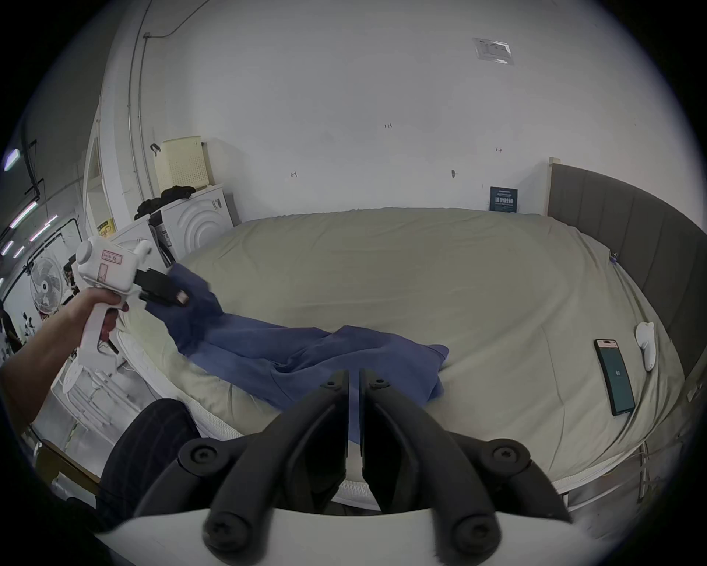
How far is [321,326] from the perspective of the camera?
384 mm

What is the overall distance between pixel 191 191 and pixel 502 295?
1671mm

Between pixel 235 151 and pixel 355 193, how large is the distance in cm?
101.5

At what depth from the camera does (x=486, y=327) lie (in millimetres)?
317

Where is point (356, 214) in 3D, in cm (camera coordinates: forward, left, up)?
(104.3, -1.5, 35.7)

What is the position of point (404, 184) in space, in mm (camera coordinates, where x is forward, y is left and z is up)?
(1086, -287, 560)

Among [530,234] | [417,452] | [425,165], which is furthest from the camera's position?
[425,165]

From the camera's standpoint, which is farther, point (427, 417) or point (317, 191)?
point (317, 191)

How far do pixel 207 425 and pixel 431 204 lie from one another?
131.0 centimetres

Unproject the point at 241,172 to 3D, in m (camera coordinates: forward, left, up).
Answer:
(1.306, 0.860, 0.846)

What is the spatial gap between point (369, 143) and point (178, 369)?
4.193 feet

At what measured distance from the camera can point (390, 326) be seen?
36.1cm

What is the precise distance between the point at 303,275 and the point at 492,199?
111.5 cm

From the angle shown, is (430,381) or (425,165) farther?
(425,165)

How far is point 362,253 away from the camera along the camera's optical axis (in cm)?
61.5

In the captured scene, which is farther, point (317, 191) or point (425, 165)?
point (317, 191)

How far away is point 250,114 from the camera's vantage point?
102.9 centimetres

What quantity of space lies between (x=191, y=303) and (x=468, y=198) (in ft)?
4.251

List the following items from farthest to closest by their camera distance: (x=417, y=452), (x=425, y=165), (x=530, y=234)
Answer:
(x=425, y=165), (x=530, y=234), (x=417, y=452)

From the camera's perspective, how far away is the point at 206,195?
115.4 cm

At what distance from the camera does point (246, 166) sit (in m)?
1.269

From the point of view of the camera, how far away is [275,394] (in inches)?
9.49

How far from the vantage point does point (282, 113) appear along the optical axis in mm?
997
